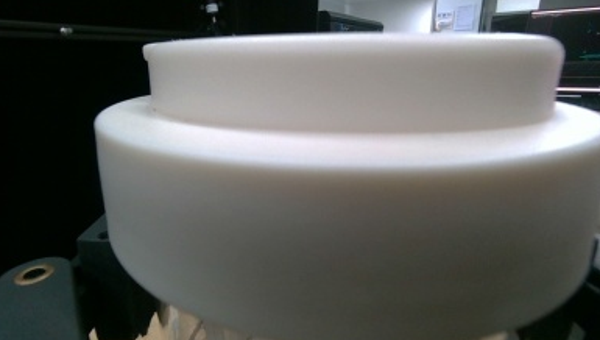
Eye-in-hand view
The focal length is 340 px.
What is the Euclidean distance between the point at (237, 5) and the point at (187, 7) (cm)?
It comes to 20.0cm.
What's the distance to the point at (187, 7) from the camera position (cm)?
Depth: 119.7cm.
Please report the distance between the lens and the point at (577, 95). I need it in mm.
1513mm from the camera.
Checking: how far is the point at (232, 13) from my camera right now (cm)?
I'd say 129.4cm.
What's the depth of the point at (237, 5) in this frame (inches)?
Maybe 51.3in.
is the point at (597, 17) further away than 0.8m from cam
yes
